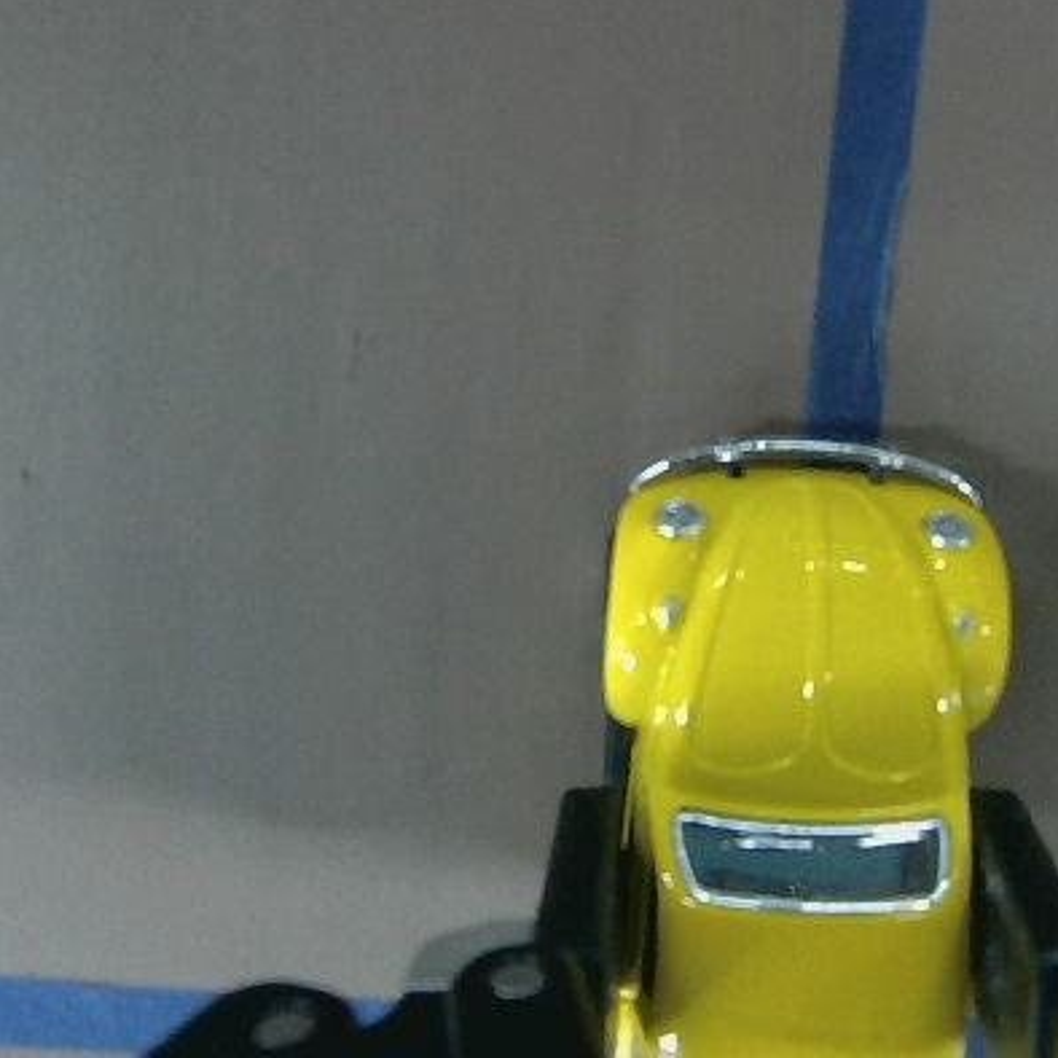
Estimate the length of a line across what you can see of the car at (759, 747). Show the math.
Actual size ≈ 3.7 cm
Opposite edges: (629, 747), (968, 747)
Size in the image = 968 - 629 = 339 px
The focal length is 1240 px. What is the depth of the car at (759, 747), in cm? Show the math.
Distance from the camera = focal length × actual size / size in the image = 1240 × 3.7 / 339 = 13.5 cm
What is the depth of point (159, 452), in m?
0.158
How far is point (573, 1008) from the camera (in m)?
0.109
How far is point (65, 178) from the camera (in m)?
0.153
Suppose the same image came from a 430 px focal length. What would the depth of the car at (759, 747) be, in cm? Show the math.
Distance from the camera = focal length × actual size / size in the image = 430 × 3.7 / 339 = 4.7 cm
